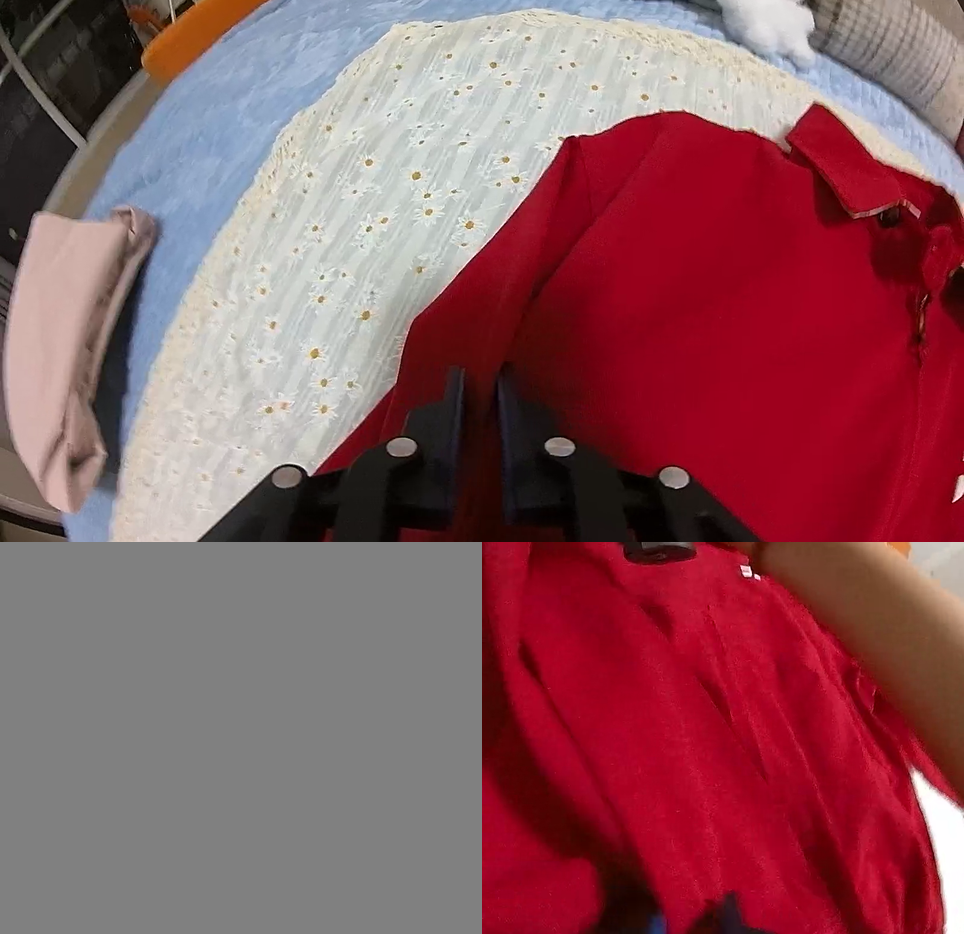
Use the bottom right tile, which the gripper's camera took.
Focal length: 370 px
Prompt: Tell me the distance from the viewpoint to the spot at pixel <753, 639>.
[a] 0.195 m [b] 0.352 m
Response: b

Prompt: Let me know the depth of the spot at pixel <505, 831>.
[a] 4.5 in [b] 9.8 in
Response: a

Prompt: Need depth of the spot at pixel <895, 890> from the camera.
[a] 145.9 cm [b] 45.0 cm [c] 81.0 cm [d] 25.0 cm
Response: d

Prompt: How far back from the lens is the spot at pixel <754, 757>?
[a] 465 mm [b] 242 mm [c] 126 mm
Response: b

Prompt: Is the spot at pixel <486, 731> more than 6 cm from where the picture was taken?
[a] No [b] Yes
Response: b

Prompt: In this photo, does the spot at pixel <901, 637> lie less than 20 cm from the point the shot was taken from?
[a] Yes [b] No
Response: a

